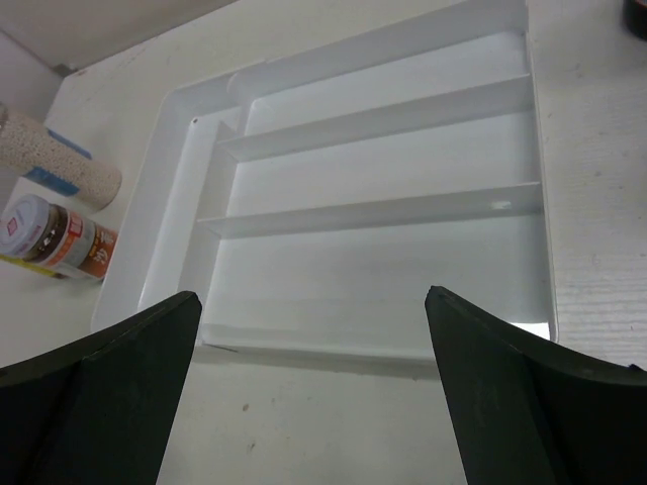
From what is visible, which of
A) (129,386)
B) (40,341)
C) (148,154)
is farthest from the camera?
(40,341)

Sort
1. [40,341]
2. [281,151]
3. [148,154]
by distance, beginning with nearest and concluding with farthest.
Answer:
[281,151], [148,154], [40,341]

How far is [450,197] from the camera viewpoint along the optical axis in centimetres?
26.4

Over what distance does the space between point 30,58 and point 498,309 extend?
902 millimetres

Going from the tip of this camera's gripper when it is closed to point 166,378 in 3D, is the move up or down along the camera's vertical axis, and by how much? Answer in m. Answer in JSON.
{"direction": "down", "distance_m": 0.020}

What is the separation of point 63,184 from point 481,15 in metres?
0.45

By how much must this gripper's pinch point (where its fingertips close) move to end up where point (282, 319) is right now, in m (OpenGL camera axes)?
(-0.028, -0.037, -0.155)

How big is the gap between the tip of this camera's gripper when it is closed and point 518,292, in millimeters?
150

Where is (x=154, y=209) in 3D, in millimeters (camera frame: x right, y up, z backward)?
(-176, 37, -408)

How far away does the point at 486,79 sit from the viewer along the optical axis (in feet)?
0.99

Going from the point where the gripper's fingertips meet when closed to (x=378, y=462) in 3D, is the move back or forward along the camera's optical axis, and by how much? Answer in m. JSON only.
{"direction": "forward", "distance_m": 0.090}

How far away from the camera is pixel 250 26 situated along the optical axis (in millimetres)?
487

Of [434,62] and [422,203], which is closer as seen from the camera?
[422,203]

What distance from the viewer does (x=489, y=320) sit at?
10.5 centimetres

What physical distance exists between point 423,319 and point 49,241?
34.4 cm

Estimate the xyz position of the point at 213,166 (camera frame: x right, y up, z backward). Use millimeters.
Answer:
(-102, 73, -363)

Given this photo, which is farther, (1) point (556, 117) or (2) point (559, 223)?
(1) point (556, 117)

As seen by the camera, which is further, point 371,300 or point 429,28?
point 429,28

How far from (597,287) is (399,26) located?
244 millimetres

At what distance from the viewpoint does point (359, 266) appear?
292mm

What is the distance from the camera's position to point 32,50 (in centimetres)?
71.4

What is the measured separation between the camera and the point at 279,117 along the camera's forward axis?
1.285 feet

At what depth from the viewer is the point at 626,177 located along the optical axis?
235 millimetres

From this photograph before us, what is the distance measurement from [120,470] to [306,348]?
0.651 ft

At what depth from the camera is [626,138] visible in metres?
0.24

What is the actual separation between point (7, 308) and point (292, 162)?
0.43 metres

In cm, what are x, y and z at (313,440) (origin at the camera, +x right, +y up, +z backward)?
(-0.8, -12.8, -26.2)
